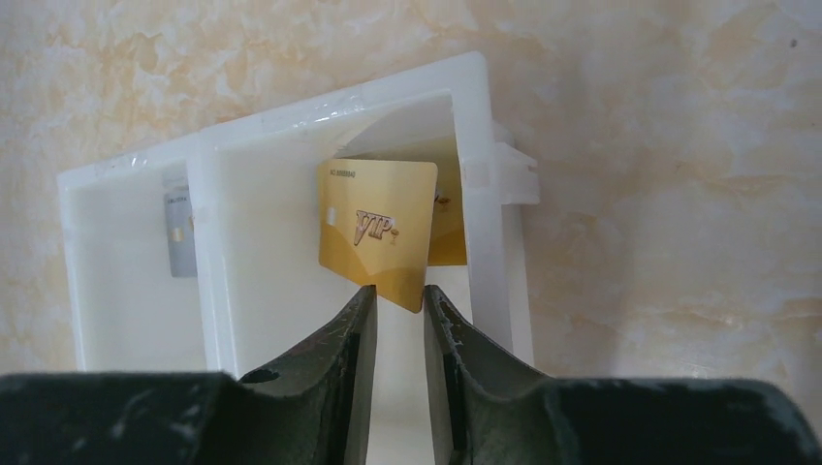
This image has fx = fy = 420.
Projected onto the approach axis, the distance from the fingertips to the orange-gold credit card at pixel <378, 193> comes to 1.4 in.
